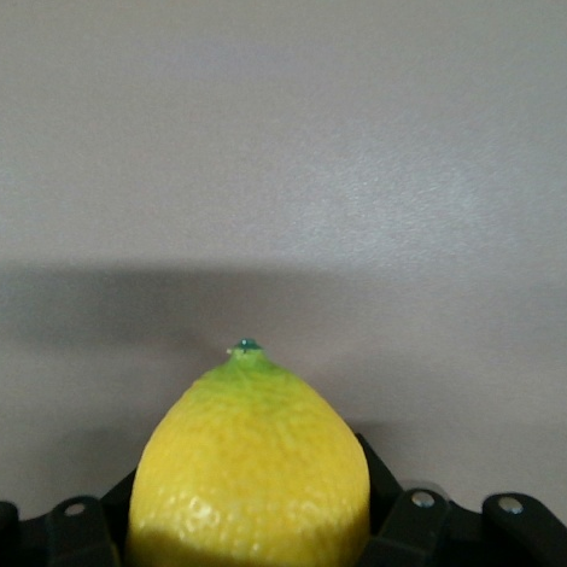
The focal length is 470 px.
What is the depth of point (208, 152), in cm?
17.0
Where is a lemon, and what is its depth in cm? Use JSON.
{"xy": [251, 477], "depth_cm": 10.6}
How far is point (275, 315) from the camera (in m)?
0.17
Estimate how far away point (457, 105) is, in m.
0.17
